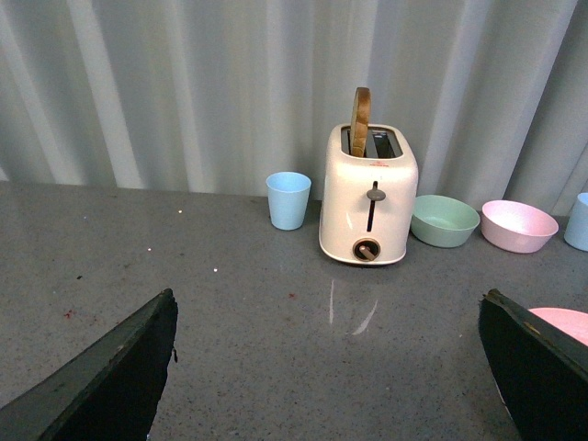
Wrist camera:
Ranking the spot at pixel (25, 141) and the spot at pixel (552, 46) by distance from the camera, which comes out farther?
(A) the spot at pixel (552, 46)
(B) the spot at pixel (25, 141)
B
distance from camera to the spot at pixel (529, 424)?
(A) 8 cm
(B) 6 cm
A
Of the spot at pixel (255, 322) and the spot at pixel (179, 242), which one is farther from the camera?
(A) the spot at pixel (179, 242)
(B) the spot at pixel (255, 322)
A
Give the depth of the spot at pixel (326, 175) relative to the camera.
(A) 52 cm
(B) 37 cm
A
